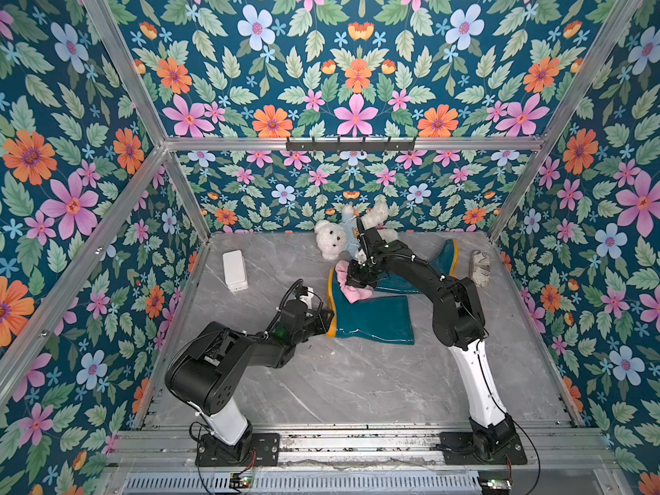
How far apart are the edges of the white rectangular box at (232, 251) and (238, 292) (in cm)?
15.7
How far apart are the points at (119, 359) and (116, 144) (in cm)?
56.3
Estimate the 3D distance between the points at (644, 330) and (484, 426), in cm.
42.2
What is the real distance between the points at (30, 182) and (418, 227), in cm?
113.5
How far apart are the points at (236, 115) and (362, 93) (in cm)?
37.1
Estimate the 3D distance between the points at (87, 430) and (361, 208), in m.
1.012
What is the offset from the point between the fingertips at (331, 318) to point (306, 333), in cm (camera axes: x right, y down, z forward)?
-6.6, 1.5, -13.1
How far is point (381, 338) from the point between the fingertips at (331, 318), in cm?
16.5
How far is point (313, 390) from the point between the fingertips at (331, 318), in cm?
21.4
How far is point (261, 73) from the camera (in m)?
0.806
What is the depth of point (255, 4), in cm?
69.3
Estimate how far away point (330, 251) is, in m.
1.112
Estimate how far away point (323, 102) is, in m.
0.864
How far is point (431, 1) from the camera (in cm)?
68.8
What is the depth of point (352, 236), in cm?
111.4
